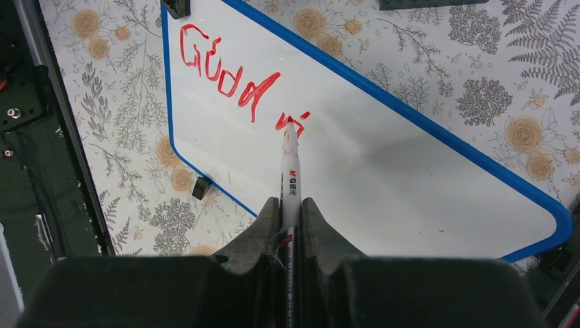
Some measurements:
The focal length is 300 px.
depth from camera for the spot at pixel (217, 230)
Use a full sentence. The camera sees the spot at pixel (217, 230) at a depth of 36.9 cm.
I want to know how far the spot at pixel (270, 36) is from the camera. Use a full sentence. The spot at pixel (270, 36) is at a depth of 18.9 cm.
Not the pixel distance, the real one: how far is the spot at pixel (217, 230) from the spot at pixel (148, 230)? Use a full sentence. Measured in 3D, the distance from the spot at pixel (217, 230) to the spot at pixel (148, 230) is 9.1 cm.
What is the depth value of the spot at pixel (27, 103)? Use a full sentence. The scene depth at the spot at pixel (27, 103) is 39.4 cm.
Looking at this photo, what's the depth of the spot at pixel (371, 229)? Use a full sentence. The spot at pixel (371, 229) has a depth from the camera of 24.1 cm.
